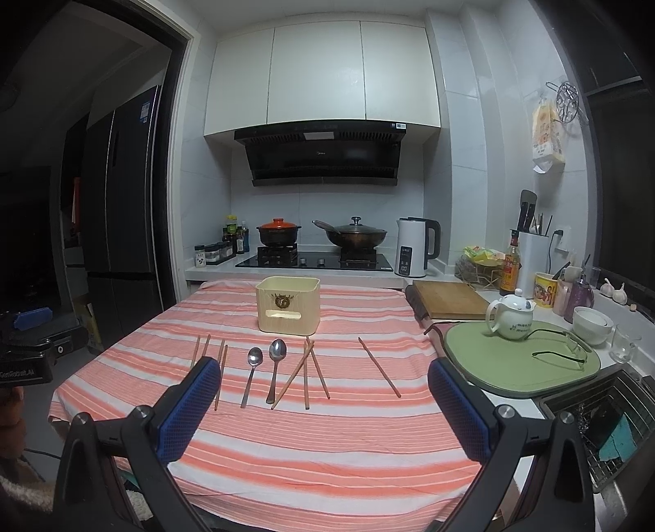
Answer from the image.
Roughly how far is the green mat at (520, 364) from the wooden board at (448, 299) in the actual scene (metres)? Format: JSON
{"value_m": 0.363}
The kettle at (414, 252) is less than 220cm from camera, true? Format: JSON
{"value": true}
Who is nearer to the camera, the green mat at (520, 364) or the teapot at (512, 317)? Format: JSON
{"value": "green mat"}
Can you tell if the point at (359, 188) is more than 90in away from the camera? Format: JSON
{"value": false}
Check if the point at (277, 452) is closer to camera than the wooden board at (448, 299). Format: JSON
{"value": true}
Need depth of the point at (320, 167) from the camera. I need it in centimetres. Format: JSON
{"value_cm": 134.6}
